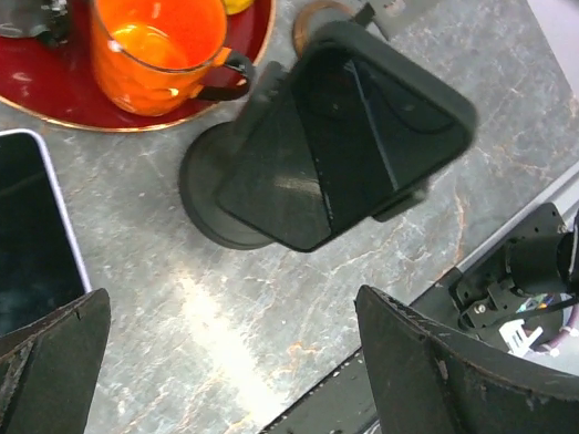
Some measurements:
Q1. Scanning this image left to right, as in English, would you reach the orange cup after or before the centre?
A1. Before

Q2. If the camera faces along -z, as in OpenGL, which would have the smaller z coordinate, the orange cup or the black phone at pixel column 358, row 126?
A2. The orange cup

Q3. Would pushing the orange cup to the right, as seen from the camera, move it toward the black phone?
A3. Yes

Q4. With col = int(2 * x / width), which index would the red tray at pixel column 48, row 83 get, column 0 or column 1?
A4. Column 0

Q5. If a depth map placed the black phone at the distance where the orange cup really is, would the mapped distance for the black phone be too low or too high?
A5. Too high

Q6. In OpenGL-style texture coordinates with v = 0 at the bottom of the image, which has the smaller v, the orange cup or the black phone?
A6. The black phone

